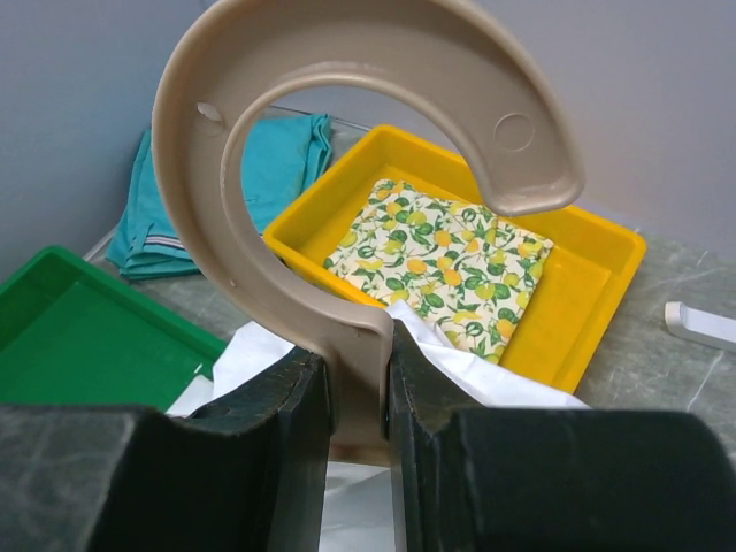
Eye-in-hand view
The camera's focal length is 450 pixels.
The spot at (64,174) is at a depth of 59.0 cm.
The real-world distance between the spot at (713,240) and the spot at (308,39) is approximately 63.3 cm.
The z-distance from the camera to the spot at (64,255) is 53.4 cm.
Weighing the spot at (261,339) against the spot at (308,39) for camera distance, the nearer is the spot at (308,39).
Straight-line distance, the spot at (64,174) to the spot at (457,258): 52.3 cm.
